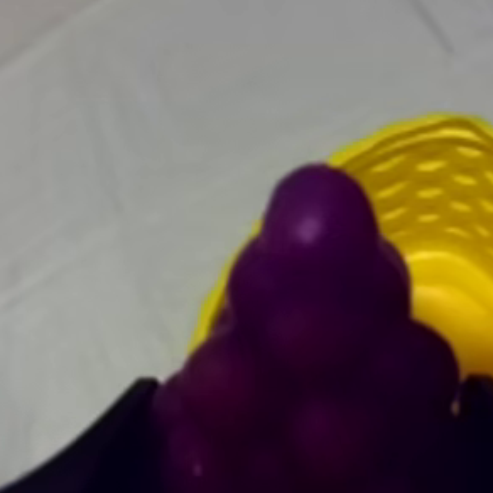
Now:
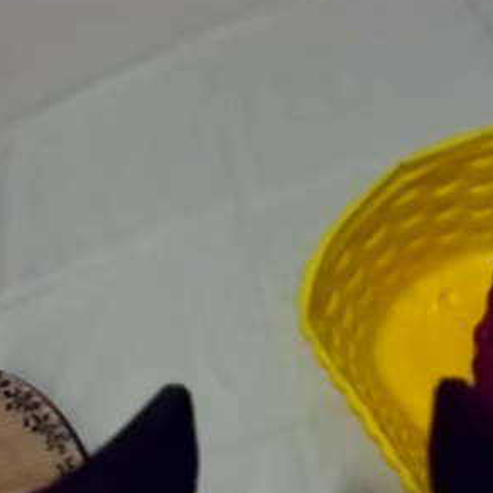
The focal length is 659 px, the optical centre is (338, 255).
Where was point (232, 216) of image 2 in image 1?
[117, 240]
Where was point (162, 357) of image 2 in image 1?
[72, 414]
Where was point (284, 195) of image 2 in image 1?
[170, 205]
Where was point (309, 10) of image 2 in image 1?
out of view
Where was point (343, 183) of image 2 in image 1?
[234, 181]
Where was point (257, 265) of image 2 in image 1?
[153, 295]
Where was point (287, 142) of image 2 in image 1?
[166, 140]
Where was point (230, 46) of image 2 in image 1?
[92, 32]
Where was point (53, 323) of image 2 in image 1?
out of view
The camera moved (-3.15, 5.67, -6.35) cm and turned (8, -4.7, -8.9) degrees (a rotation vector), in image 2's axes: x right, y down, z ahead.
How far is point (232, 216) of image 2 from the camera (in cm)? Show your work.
Same point in image 1: (117, 240)
Lens distortion: too large to triangulate
Depth: about 48.0 cm
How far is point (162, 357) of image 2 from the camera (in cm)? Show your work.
Same point in image 1: (72, 414)
Lens distortion: too large to triangulate
Depth: about 43.7 cm
